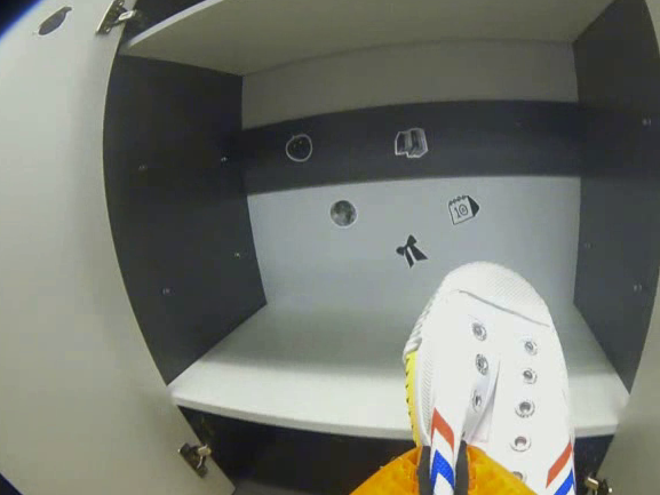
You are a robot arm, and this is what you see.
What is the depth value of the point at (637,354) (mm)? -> about 199 mm
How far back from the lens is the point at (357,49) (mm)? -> about 460 mm
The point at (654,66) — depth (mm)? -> about 147 mm
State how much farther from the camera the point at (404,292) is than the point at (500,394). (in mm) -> about 386 mm
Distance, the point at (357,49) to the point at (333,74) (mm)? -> about 55 mm
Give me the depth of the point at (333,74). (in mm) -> about 479 mm
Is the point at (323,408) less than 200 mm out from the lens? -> no
